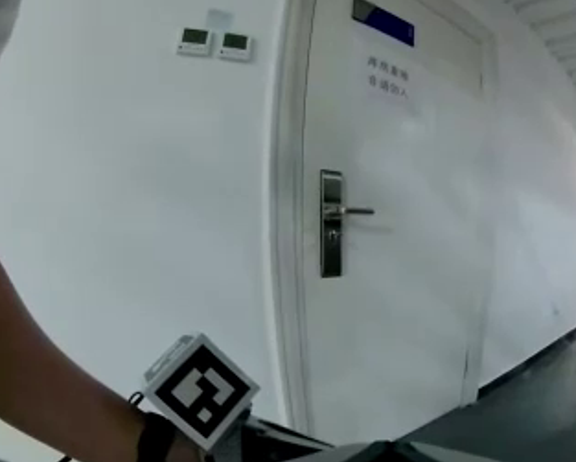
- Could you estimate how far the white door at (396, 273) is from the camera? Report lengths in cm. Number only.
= 96.3
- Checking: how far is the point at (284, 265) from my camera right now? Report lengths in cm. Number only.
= 82.9
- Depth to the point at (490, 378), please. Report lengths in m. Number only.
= 1.158
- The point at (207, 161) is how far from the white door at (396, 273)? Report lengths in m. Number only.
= 0.716
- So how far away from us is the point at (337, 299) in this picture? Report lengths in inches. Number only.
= 35.0
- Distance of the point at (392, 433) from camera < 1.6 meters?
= Yes
